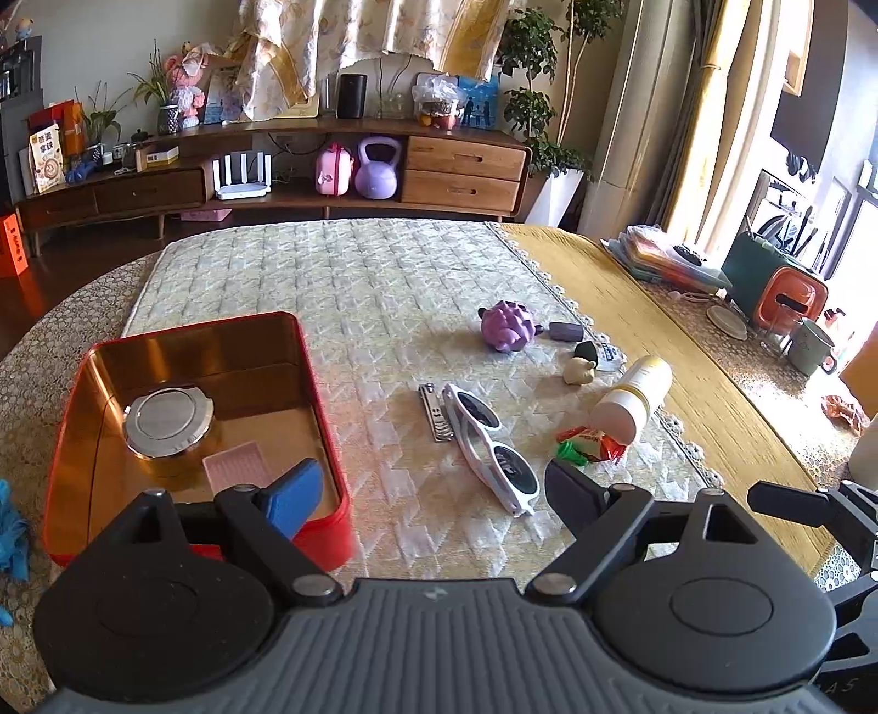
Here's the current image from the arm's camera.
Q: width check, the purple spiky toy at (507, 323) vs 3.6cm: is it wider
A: yes
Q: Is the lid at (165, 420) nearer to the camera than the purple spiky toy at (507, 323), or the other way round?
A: the lid
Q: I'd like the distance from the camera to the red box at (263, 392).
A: 30.8cm
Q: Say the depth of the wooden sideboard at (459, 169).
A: 154.9cm
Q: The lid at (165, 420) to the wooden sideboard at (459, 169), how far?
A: 158.2cm
